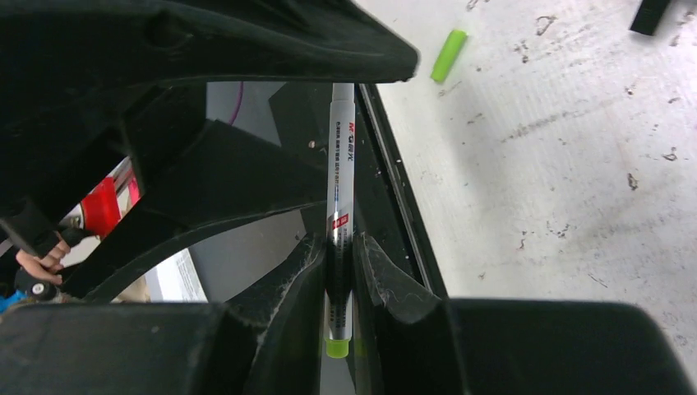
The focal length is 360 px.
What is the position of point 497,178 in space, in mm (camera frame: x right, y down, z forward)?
(120, -14, 282)

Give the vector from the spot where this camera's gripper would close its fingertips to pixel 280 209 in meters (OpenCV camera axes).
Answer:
(-0.027, -0.013, 0.013)

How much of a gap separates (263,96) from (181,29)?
0.414 metres

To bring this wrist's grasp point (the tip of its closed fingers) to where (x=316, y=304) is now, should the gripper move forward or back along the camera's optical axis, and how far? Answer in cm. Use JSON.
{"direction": "back", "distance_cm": 5.4}

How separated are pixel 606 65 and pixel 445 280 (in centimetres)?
20.2

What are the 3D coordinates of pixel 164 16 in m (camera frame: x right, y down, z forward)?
(-0.037, -0.037, 0.073)

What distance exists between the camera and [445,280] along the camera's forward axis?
0.324 m

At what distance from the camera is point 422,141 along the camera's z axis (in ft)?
1.064

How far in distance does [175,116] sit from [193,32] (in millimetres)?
81

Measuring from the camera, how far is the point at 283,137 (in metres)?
0.451

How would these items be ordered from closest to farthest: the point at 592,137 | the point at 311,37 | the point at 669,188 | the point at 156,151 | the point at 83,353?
the point at 83,353, the point at 311,37, the point at 156,151, the point at 669,188, the point at 592,137

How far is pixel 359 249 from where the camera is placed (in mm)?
118

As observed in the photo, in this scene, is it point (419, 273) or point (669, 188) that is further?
point (419, 273)

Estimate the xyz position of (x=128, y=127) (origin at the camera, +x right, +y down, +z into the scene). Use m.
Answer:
(-0.075, -0.024, 0.123)

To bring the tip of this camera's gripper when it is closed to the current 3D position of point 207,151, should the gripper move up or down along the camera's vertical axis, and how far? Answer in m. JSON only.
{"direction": "up", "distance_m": 0.040}

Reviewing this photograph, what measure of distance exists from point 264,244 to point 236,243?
0.078m

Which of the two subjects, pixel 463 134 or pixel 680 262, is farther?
pixel 463 134

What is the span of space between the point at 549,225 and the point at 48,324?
11.39 inches

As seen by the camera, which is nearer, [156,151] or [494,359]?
[494,359]

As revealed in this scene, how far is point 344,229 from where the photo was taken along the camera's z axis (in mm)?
135

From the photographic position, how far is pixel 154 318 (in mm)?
31

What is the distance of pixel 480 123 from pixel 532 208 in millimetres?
77

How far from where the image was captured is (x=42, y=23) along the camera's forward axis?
6.0 centimetres

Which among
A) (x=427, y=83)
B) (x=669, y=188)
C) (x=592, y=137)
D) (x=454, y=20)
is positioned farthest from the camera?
(x=427, y=83)

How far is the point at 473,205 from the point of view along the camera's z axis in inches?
11.71

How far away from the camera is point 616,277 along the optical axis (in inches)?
9.27

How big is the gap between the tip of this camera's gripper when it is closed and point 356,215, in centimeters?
23.8
